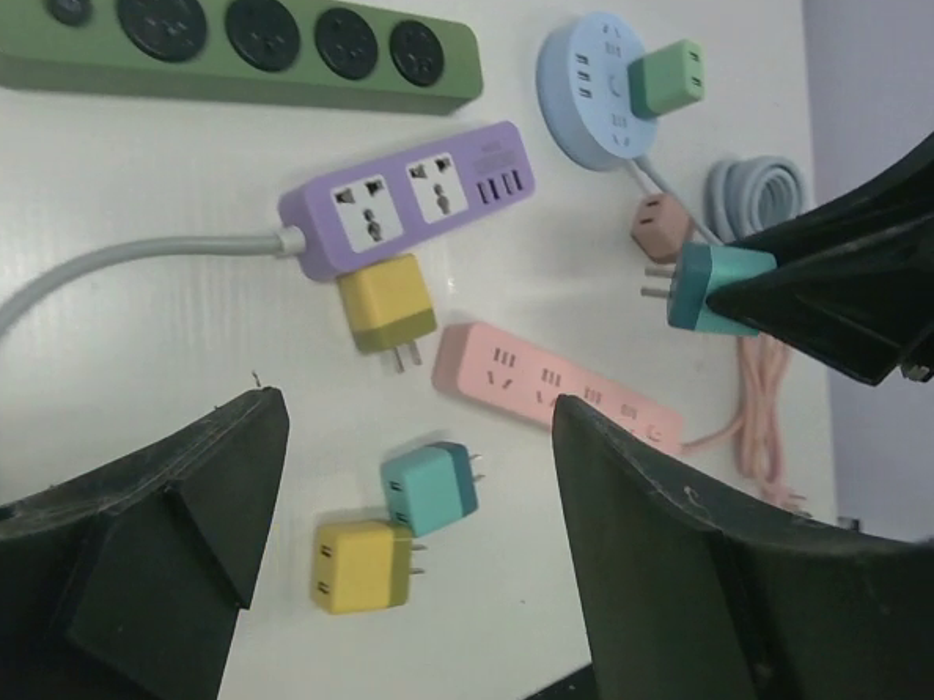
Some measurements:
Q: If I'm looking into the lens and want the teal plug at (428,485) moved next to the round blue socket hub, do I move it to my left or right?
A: left
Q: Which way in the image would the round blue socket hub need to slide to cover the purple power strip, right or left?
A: left
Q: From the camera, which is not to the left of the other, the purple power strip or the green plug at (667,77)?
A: the green plug
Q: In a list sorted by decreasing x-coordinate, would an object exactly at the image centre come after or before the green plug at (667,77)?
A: after
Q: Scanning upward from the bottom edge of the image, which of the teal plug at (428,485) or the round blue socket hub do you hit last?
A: the round blue socket hub
